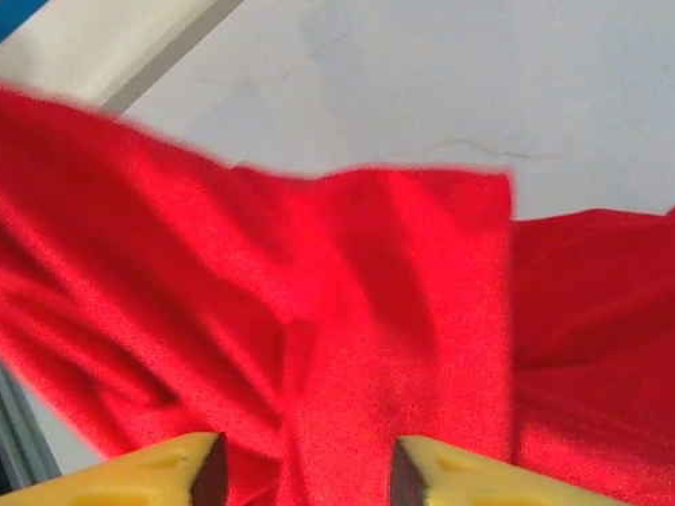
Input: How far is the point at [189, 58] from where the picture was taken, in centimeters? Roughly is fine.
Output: Approximately 66 centimeters
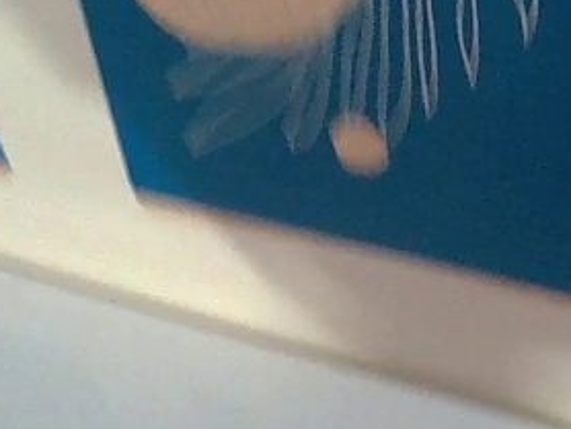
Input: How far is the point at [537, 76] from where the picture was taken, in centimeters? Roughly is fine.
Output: Approximately 42 centimeters
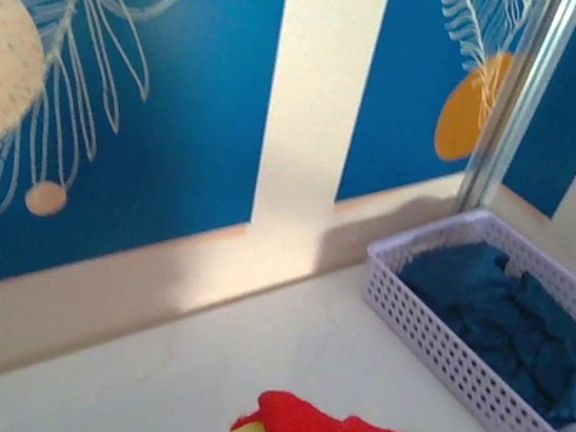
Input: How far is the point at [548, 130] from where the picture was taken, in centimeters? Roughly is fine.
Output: Approximately 78 centimeters
